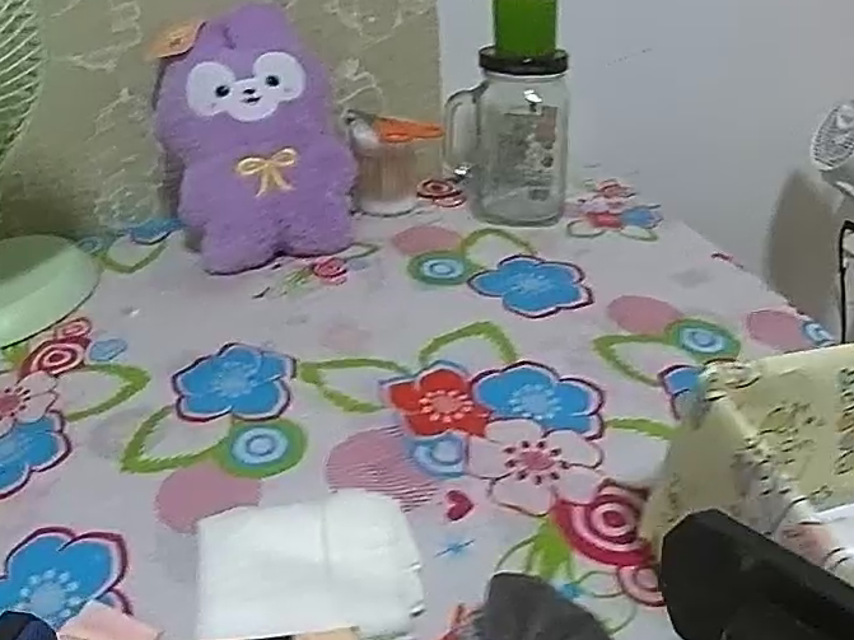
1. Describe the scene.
A table is covered with a colorful flower-patterned cloth. A purple plush toy, a container of thin sticks and a glass mug-style jar stand toward the back, with part of a green fan at the left. A folded white cloth or tissue lies near the front, and a pale patterned fabric-like bin is at the right.
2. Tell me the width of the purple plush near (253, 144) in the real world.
~13.5 cm
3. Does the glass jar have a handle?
Yes, the glass jar has a handle on its side.
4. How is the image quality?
The image is somewhat soft and grainy, but the main objects are still easy to make out.
